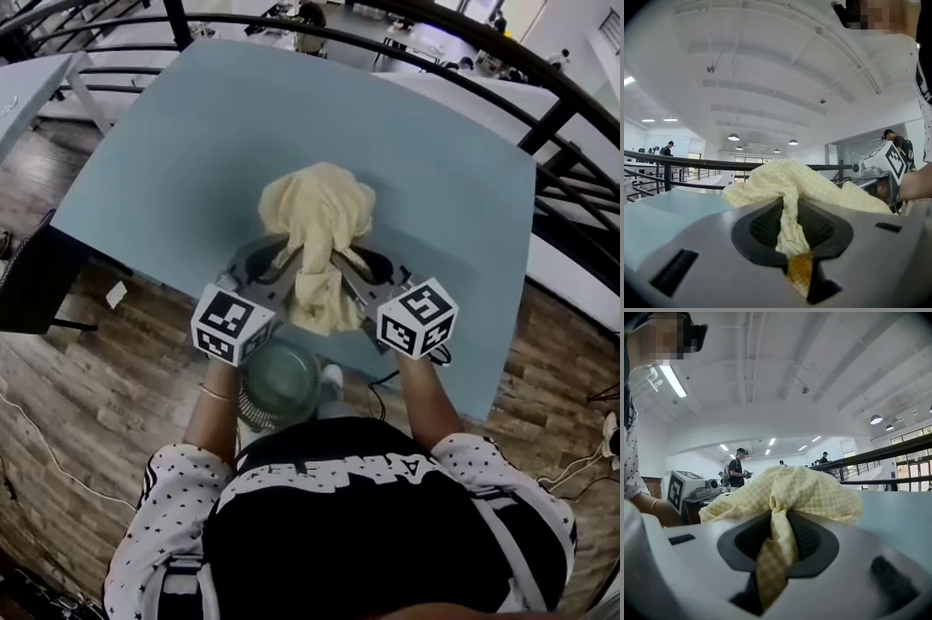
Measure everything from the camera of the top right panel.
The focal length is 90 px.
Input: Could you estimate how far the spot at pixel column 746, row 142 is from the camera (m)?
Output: approximately 6.802 m
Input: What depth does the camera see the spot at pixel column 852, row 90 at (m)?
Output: approximately 2.342 m
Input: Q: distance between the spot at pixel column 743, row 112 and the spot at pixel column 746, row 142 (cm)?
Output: approximately 286.5 cm
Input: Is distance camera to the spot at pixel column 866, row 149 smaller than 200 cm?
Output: no
